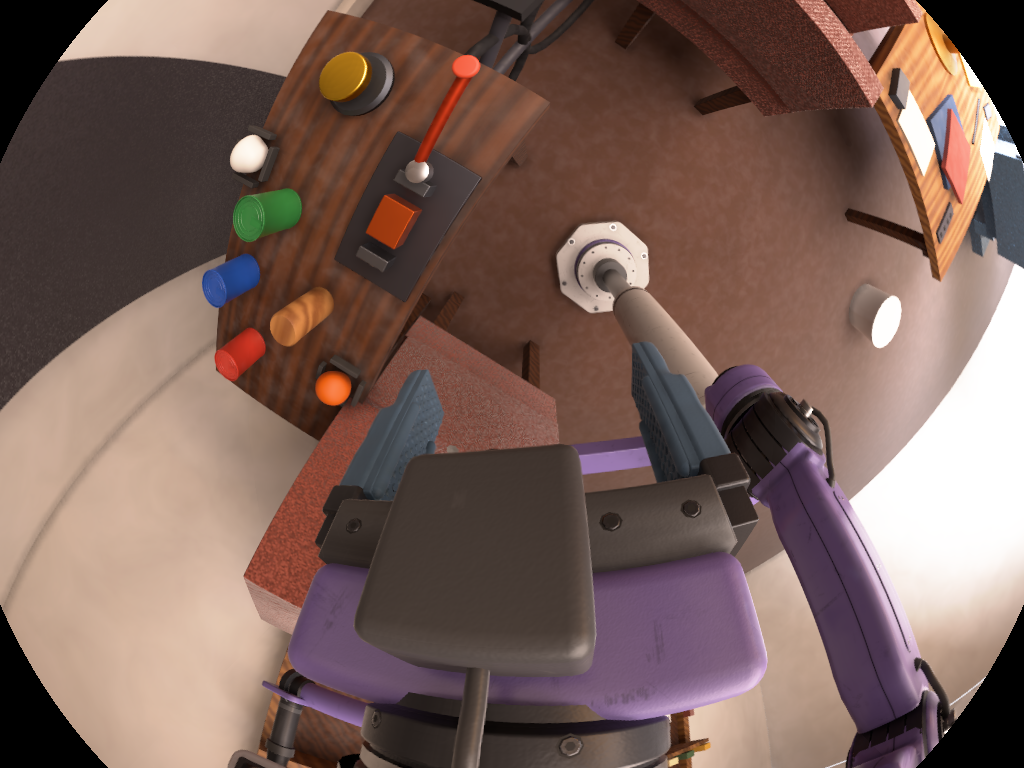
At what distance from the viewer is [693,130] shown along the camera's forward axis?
2.876 feet

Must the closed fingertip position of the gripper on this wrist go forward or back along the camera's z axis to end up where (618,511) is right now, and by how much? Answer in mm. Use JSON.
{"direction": "back", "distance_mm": 93}

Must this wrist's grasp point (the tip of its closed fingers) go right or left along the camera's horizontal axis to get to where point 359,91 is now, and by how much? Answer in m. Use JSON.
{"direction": "left", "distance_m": 0.202}

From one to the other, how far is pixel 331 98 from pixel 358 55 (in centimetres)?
6.7

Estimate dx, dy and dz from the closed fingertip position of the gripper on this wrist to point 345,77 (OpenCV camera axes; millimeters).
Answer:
(-219, -384, 101)

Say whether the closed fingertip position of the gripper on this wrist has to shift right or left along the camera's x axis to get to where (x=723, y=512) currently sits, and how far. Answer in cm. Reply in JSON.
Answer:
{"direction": "right", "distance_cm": 3.5}

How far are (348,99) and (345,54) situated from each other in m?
0.069

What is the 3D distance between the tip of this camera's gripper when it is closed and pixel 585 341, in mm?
1309

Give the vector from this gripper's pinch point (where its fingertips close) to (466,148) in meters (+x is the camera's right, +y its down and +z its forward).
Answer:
(-0.070, -0.312, 0.211)

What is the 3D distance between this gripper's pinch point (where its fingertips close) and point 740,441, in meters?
0.204

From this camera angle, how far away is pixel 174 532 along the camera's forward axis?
27.99 inches

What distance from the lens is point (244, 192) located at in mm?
385

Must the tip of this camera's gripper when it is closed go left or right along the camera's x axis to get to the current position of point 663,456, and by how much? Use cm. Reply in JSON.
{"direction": "right", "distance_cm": 4.3}

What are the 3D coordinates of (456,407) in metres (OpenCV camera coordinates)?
(-0.129, 0.054, 0.770)

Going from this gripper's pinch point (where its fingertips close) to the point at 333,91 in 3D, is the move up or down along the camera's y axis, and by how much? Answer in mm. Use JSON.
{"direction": "up", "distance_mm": 371}

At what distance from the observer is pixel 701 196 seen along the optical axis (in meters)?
1.021

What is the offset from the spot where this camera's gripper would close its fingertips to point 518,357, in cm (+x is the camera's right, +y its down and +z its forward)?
(1.9, -11.6, 132.4)

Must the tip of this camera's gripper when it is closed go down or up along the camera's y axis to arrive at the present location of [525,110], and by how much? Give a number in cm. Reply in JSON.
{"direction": "up", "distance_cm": 35.3}

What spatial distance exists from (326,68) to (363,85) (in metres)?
0.067

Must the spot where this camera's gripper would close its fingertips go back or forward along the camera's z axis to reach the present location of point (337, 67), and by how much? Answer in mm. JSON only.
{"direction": "forward", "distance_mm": 90}
